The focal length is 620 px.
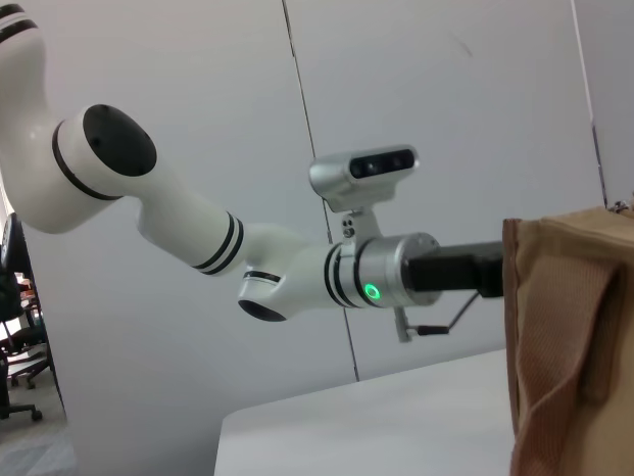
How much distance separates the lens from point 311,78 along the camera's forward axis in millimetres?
856

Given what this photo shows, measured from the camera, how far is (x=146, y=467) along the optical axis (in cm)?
85.5

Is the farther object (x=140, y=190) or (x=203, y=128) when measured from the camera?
(x=203, y=128)

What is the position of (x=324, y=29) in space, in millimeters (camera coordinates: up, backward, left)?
(287, -856, -10)

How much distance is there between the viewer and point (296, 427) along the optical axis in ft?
2.39

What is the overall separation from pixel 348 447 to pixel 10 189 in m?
0.40

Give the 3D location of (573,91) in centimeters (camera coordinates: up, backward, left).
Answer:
(21.1, -89.4, -36.9)

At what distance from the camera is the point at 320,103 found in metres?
0.86

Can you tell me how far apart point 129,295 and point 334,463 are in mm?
387

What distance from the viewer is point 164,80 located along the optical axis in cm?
83.7

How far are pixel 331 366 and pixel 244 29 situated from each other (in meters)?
0.48

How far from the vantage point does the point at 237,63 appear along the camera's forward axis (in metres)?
0.84

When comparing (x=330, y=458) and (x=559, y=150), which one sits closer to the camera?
(x=330, y=458)

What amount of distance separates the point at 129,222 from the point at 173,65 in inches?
8.58

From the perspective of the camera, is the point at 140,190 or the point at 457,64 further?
the point at 457,64

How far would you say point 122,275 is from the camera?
0.84 m

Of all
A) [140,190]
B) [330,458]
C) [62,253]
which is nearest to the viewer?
[140,190]

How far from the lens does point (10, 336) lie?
12.649 feet

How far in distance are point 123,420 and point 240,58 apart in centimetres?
51.6

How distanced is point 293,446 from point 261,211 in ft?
1.07

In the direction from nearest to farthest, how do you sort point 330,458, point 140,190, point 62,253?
point 140,190 < point 330,458 < point 62,253

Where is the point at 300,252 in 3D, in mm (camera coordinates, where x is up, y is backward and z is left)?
(-14, -581, 15)

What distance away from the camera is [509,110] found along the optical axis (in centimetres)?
88.7
